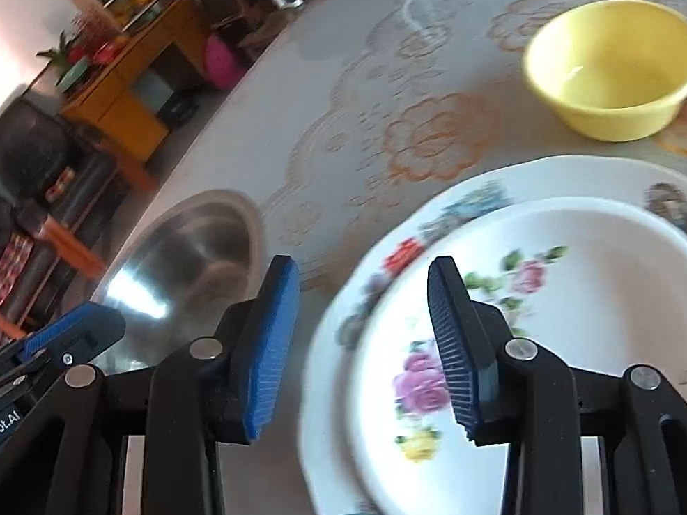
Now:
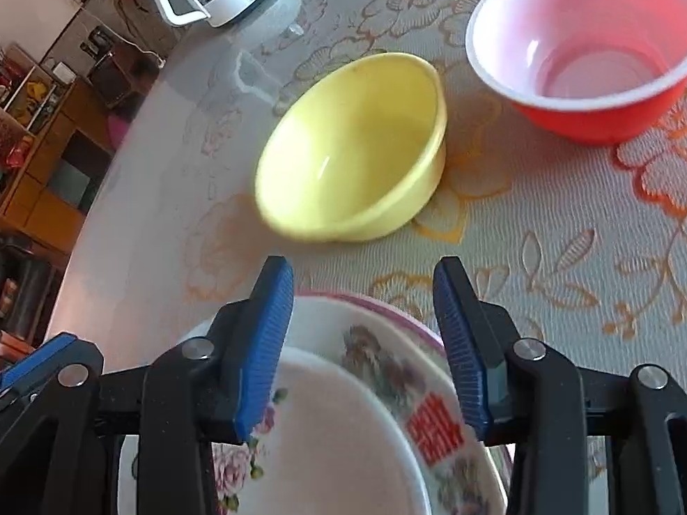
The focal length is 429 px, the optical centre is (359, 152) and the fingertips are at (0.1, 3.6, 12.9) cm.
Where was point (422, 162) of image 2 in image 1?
out of view
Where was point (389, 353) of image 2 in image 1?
out of view
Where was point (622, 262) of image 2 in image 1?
out of view
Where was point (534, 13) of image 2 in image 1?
out of view
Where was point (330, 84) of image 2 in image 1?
[587, 11]
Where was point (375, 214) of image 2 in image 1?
[646, 110]
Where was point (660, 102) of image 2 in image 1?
out of view
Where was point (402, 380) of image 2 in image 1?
out of view
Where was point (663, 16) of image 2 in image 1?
out of view
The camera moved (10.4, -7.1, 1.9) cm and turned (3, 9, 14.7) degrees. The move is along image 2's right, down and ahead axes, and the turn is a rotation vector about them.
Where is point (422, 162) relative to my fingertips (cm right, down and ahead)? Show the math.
Match in image 1: out of view, so can't triangulate
Depth ≈ 17.5 cm
Right of the camera = (x − centre x) × depth / focal length = (422 − 359) × 17.5 / 429 = 2.6 cm
Down from the camera = (y − centre y) × depth / focal length = (162 − 152) × 17.5 / 429 = 0.4 cm
From the fingertips = (right, down, depth) − fingertips = (2.6, 0.4, 17.5) − (0.1, 3.6, 12.9) = (2.5, -3.2, 4.6) cm
If I closed now, would that point be between the fingertips? no
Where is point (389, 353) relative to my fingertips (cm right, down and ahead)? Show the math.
Match in image 1: out of view, so can't triangulate
Depth ≈ 13.3 cm
Right of the camera ≈ 1.0 cm
Down from the camera ≈ 6.8 cm
From the fingertips = (right, down, depth) − fingertips = (1.0, 6.8, 13.3) − (0.1, 3.6, 12.9) = (0.9, 3.2, 0.4) cm
If I closed now, would that point be between the fingertips? no
